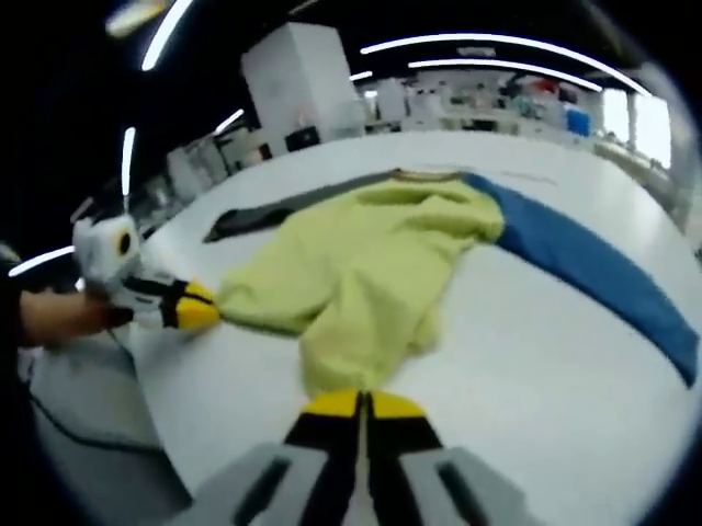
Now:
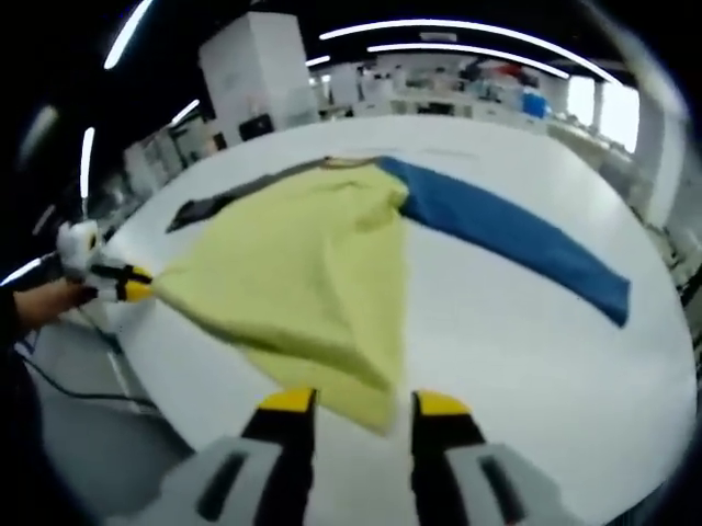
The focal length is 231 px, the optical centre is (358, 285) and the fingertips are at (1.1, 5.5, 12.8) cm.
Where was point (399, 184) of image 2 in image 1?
[491, 202]
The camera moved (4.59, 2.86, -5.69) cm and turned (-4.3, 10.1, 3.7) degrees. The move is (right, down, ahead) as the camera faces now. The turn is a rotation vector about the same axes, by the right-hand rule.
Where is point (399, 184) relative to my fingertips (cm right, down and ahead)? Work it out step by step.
Same point in image 1: (491, 202)
Lens distortion: too large to triangulate
Depth ≈ 30.1 cm
Right of the camera ≈ 5.8 cm
Down from the camera ≈ -14.2 cm
Offset = (right, down, depth) - fingertips = (5.8, -14.2, 30.1) - (1.1, 5.5, 12.8) = (4.7, -19.7, 17.3) cm
Between the fingers? no
